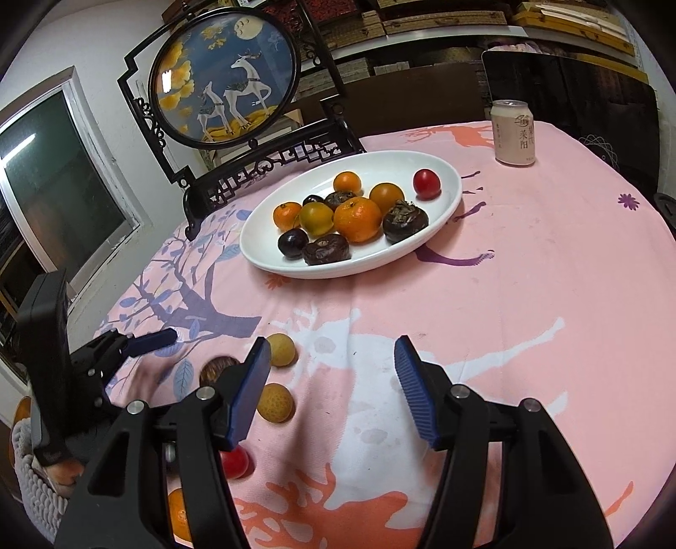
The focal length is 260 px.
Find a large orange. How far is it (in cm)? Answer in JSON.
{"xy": [358, 218], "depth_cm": 22.9}
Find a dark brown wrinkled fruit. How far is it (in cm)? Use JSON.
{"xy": [404, 220], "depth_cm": 20.8}
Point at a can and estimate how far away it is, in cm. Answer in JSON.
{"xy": [512, 117], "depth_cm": 22.8}
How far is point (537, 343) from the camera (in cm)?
12.2
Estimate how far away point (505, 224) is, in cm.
20.4
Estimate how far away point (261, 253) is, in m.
0.279
